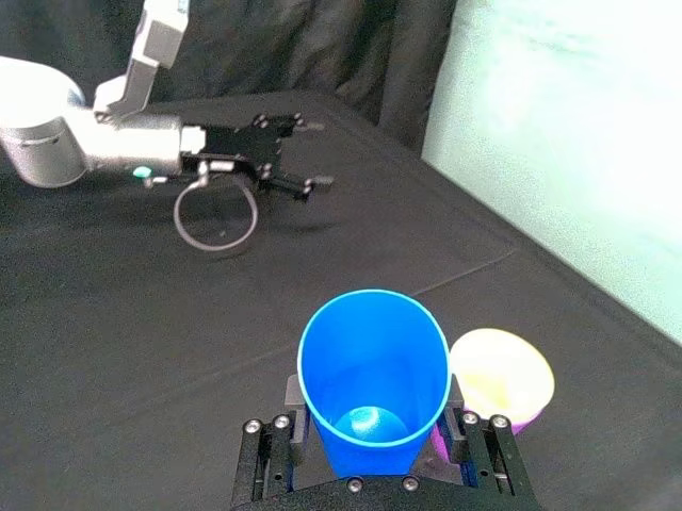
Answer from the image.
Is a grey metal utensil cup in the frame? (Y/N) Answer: N.
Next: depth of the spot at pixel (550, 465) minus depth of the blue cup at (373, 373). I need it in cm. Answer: The gap is 11.4 centimeters.
